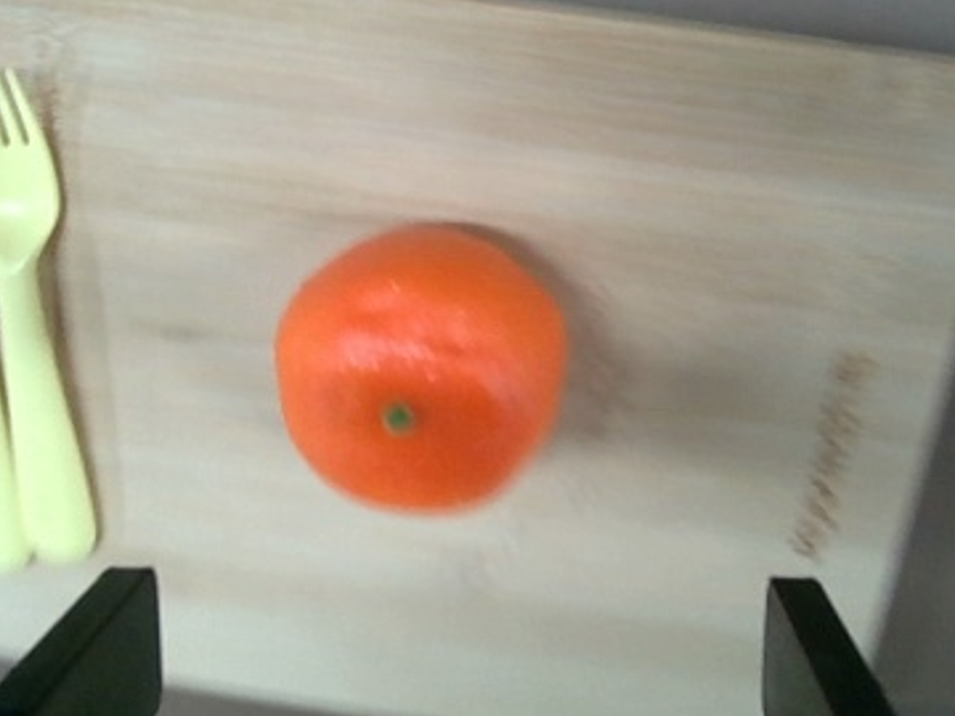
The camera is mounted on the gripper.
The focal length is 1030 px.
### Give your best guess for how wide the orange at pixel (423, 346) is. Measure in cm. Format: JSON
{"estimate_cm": 7.3}

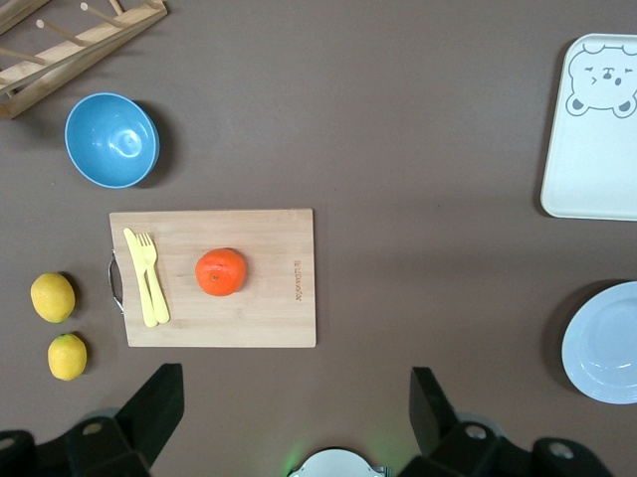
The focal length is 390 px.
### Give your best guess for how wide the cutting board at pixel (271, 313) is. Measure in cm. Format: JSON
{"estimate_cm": 32.4}

